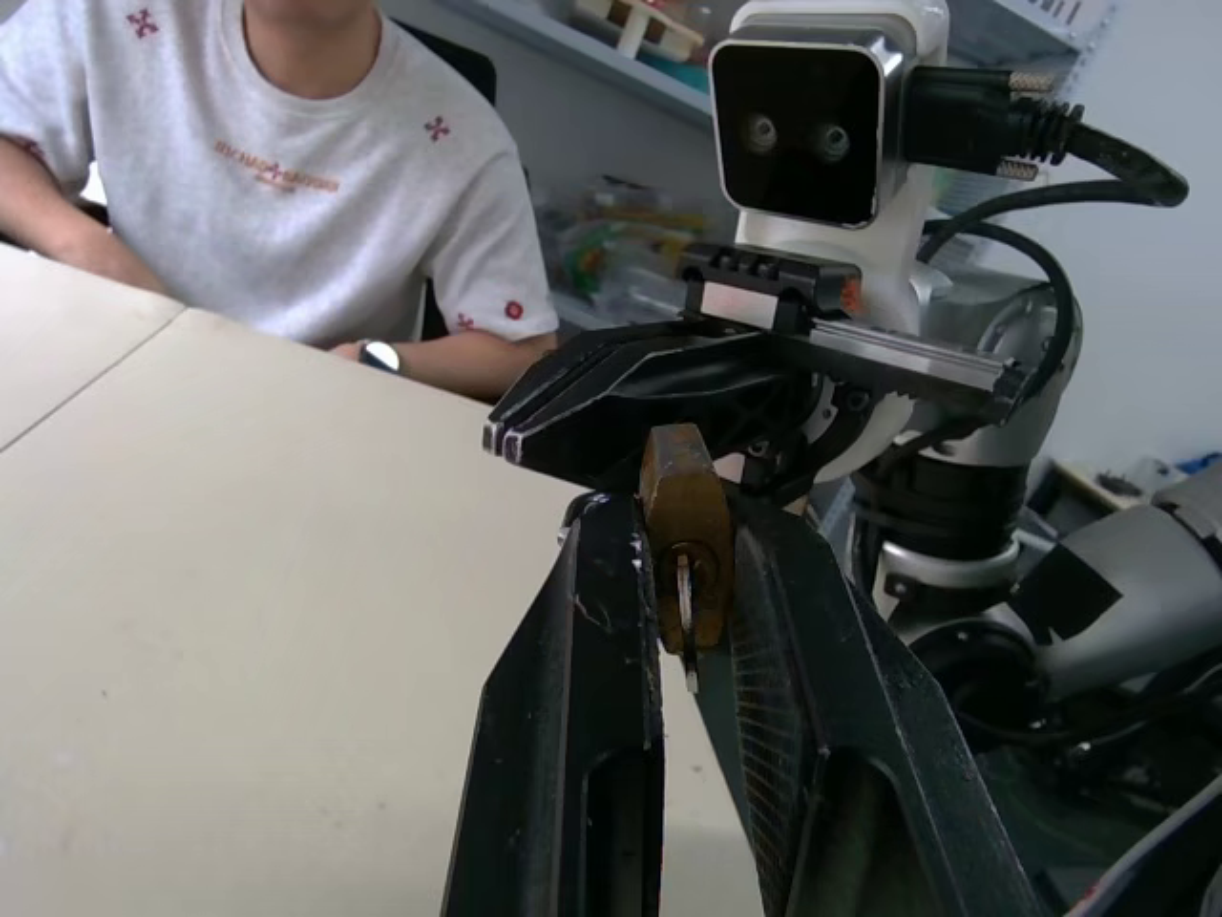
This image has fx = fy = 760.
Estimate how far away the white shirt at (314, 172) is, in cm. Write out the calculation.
Actual span ≈ 48.0 cm
Edges: (54, 172), (522, 172)
Span in the image = 522 − 54 = 468 px
Distance from the camera = focal length × actual span / span in the image = 760 × 48.0 / 468 = 77.9 cm
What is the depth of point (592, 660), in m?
0.065
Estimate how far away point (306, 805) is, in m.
0.266
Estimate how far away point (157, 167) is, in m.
0.747
